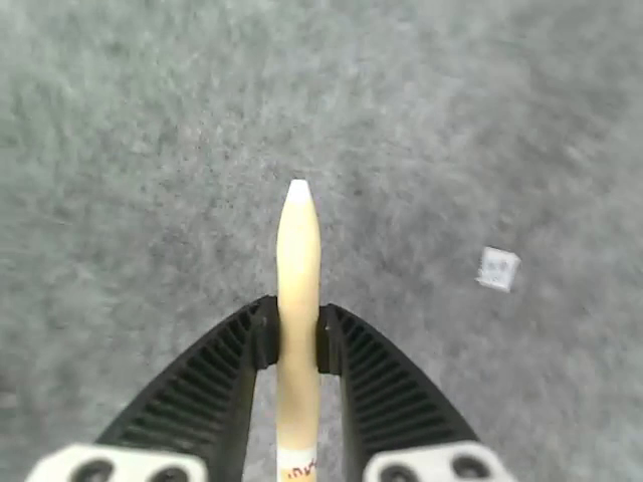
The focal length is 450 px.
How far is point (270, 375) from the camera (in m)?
0.163
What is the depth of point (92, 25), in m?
0.135
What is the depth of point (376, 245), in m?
0.159
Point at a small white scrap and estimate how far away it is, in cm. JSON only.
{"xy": [499, 269], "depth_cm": 16.7}
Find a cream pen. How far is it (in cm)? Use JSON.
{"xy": [298, 261], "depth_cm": 12.4}
